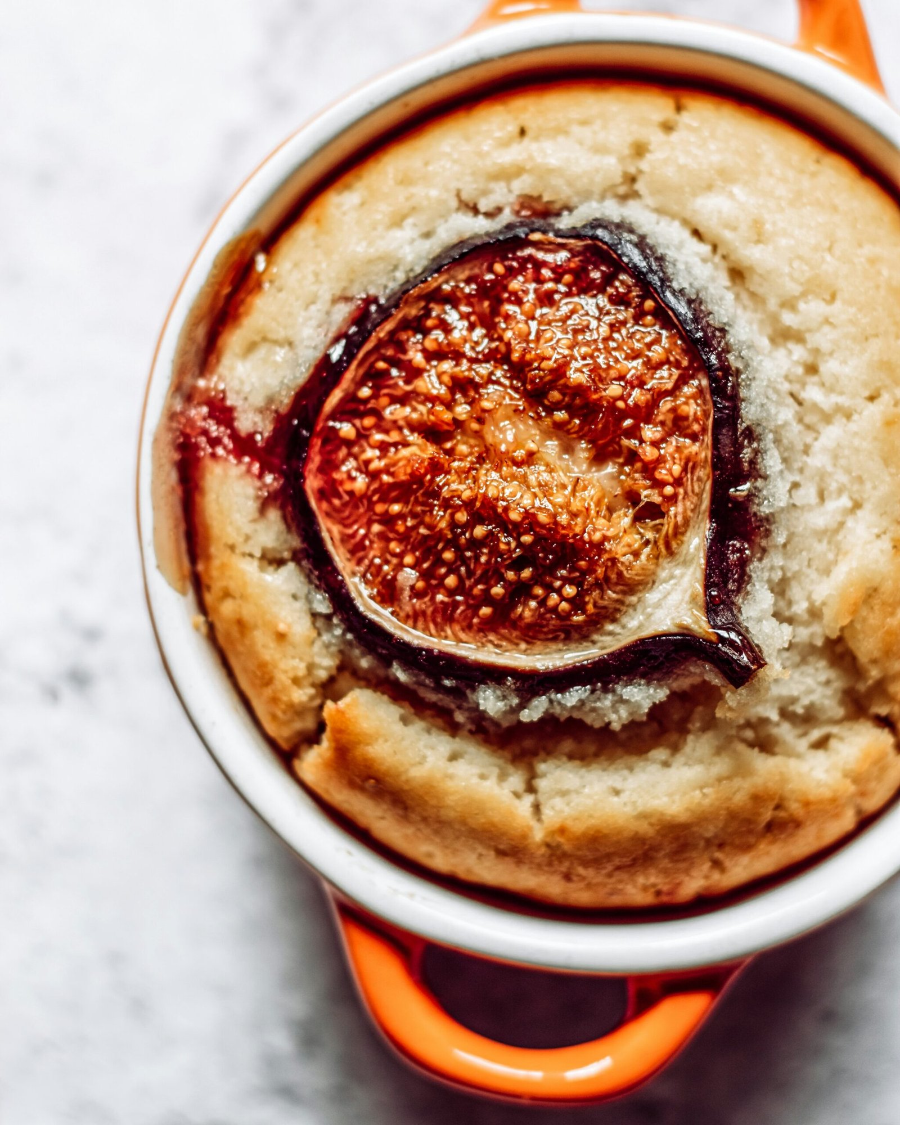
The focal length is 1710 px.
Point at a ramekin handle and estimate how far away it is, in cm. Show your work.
Position in the image: (521, 1065)
Opposite edges: (365, 1001), (679, 1048)
Size in pixels = √((679 - 365)² + (1048 - 1001)²) = 317 px
Actual size ≈ 3.5 cm
Distance = focal length · actual size / size in pixels = 1710 · 3.5 / 317 = 18.9 cm
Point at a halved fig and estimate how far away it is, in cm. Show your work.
Position in the image: (530, 467)
Opposite edges: (381, 305), (732, 683)
Size in pixels = √((732 - 381)² + (683 - 305)²) = 516 px
Actual size ≈ 5.2 cm
Distance = focal length · actual size / size in pixels = 1710 · 5.2 / 516 = 17.2 cm
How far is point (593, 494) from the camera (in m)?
0.17
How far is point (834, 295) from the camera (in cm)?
17.6
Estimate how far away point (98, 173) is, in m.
0.23
